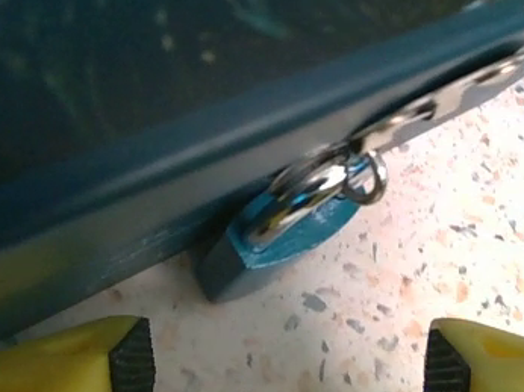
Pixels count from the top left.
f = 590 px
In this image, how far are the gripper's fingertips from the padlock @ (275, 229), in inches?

around 1.0 in

